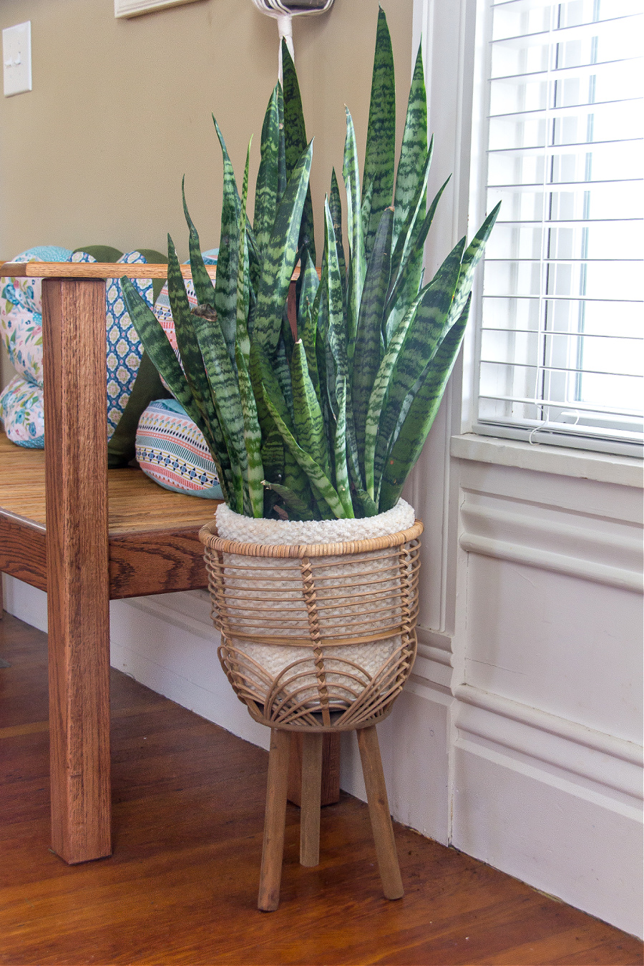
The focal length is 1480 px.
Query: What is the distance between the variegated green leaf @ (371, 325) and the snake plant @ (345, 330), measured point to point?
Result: 0.03 m.
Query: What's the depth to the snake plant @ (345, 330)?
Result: 1.63 m.
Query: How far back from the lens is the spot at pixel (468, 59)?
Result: 1.73 m.
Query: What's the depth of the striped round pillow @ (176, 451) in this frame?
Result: 2.02 m.
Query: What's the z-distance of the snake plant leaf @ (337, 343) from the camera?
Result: 1.60 m.
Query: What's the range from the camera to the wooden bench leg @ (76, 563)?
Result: 1.74 m.
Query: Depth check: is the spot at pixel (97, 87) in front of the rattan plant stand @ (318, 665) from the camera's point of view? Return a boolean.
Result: False
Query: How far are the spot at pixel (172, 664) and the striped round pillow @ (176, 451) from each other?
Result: 0.47 m.
